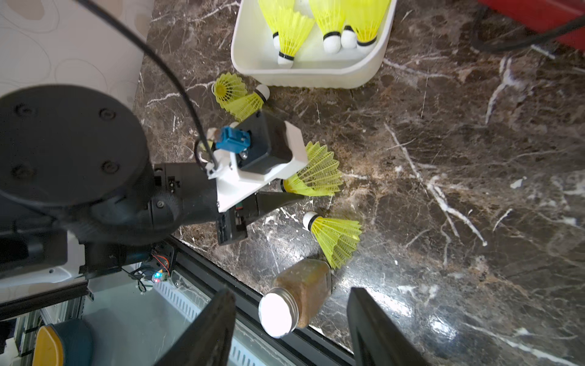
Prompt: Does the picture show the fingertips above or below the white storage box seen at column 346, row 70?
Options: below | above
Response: below

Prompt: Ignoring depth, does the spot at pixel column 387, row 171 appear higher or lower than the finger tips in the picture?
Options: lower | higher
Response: higher

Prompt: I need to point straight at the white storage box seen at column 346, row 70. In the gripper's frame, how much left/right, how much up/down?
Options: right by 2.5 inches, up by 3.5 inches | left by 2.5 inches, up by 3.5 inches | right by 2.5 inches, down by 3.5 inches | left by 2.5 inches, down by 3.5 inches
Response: right by 2.5 inches, up by 3.5 inches

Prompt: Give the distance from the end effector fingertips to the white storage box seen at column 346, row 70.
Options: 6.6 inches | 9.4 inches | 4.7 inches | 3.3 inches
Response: 9.4 inches

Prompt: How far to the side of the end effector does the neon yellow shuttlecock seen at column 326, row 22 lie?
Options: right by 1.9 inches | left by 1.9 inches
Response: right by 1.9 inches

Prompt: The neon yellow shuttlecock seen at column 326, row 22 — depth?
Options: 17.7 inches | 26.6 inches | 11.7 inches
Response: 11.7 inches

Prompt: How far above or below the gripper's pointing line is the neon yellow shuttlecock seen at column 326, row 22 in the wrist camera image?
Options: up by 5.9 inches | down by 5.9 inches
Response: up by 5.9 inches

